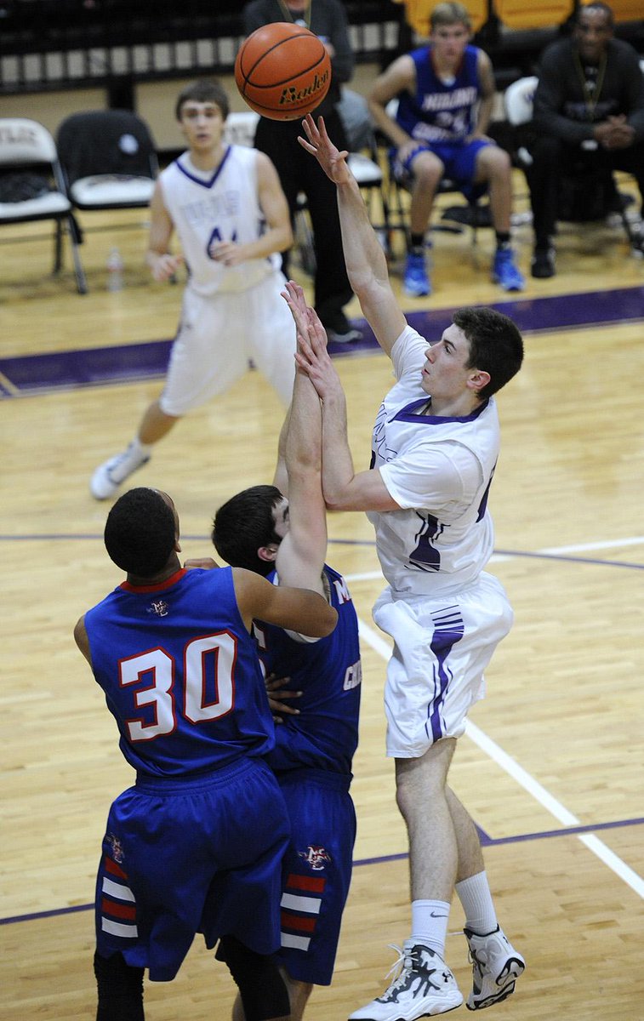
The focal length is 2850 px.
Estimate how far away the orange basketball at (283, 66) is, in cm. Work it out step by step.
Endpoints: (282, 22), (282, 121)
True size ≈ 29.9 cm
Apparent size = 121 - 22 = 99 px
Depth = focal length · true size / apparent size = 2850 · 29.9 / 99 = 860.8 cm
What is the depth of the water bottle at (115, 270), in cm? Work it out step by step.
Endpoints: (115, 247), (115, 292)
True size ≈ 36.7 cm
Apparent size = 292 - 247 = 45 px
Depth = focal length · true size / apparent size = 2850 · 36.7 / 45 = 2324.3 cm
